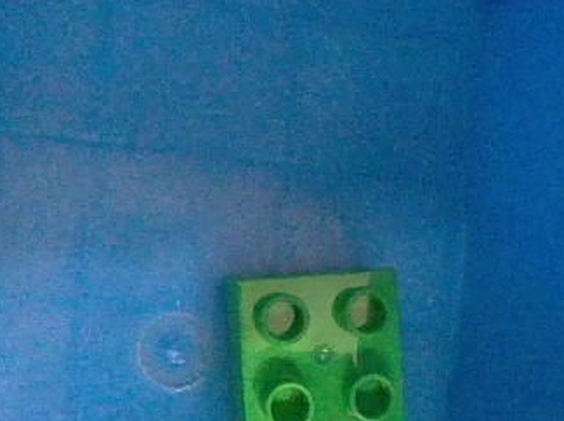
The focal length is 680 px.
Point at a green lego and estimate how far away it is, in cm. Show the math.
Pixel: (321, 380)
Edge pixels: (240, 404), (401, 393)
Size in pixels = sqrt((401 - 240)**2 + (404 - 393)**2) = 161 px
True size ~ 3.1 cm
Depth = focal length * true size / size in pixels = 680 * 3.1 / 161 = 13.1 cm
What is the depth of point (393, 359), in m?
0.132
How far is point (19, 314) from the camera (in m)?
0.138
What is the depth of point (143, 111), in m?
0.142
